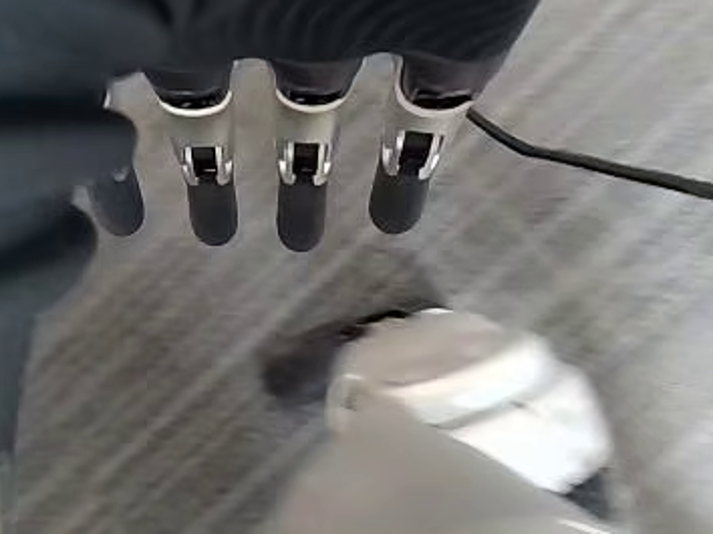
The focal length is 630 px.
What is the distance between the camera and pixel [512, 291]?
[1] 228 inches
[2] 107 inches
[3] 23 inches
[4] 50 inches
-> [3] 23 inches
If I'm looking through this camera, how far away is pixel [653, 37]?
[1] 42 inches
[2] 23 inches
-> [2] 23 inches
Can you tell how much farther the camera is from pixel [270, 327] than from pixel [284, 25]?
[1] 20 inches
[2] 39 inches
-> [1] 20 inches
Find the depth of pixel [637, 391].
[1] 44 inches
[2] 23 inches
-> [2] 23 inches
